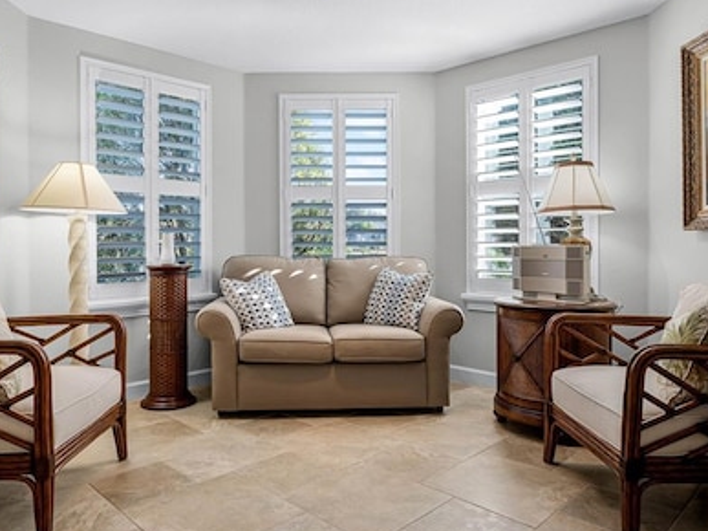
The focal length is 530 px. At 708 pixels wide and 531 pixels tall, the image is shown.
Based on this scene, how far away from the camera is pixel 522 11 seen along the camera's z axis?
3.45 metres

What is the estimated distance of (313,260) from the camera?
4348mm

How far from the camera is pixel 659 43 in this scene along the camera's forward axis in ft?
11.2

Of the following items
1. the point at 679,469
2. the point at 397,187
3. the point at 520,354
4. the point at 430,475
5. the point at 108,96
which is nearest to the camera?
the point at 679,469

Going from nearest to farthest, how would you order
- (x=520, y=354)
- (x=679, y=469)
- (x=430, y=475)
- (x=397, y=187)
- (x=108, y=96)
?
(x=679, y=469) → (x=430, y=475) → (x=520, y=354) → (x=108, y=96) → (x=397, y=187)

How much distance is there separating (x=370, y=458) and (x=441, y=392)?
910 millimetres

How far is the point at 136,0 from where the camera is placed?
3197 millimetres

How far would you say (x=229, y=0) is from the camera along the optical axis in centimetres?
322

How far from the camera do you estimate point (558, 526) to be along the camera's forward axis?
85.9 inches

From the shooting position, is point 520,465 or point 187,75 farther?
point 187,75

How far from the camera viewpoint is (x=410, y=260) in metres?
4.40

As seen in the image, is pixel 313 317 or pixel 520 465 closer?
pixel 520 465

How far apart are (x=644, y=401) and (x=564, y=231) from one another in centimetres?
194

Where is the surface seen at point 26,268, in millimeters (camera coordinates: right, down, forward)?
(-2163, 16, 3430)

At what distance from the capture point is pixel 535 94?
13.4ft

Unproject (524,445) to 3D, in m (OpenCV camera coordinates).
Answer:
(0.94, 1.00, 3.06)

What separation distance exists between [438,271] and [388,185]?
2.83ft

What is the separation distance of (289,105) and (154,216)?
1517mm

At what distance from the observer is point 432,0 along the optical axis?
3.26 metres

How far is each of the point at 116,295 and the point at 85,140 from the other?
1.16 m

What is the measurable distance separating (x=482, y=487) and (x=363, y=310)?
6.21 ft

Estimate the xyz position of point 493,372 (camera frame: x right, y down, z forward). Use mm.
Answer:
(1104, 849, 4342)

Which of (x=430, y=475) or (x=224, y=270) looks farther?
(x=224, y=270)
